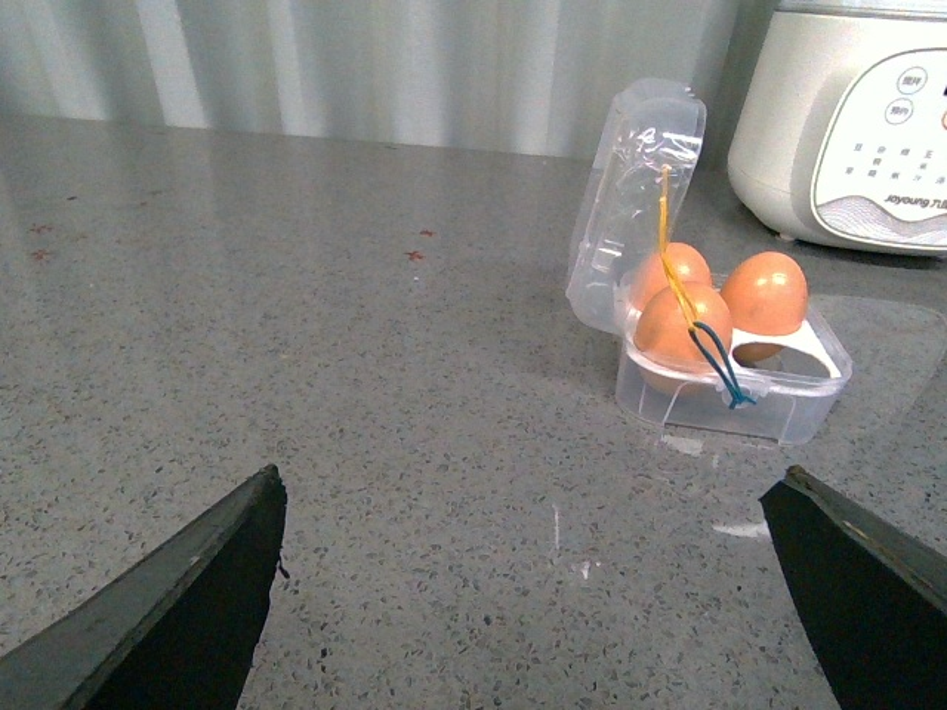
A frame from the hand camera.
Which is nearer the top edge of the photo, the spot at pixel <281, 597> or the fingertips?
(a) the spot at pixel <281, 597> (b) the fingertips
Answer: (b)
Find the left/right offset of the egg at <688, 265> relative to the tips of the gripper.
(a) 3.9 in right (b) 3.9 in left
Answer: (a)
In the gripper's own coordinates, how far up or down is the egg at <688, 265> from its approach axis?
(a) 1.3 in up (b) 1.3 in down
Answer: (b)
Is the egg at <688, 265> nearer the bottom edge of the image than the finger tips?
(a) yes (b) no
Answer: (b)
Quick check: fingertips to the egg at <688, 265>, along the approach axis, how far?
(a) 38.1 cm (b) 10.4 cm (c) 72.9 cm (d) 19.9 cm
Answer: (d)
